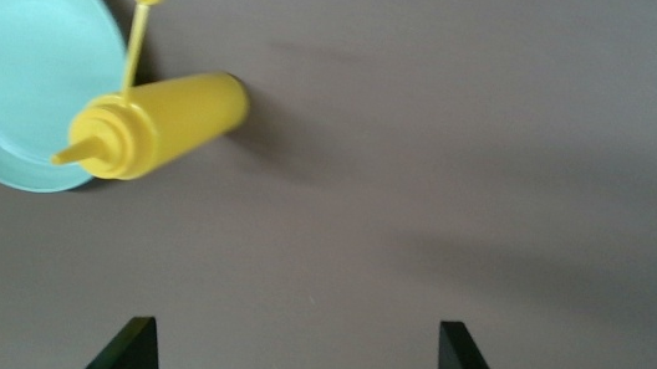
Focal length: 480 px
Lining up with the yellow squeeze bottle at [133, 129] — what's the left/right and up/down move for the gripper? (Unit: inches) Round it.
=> Left: 4 inches; up: 2 inches
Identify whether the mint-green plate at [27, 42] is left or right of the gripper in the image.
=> Left
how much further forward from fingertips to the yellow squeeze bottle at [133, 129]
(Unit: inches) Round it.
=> 4 inches
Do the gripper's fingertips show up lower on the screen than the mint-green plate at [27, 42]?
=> Yes
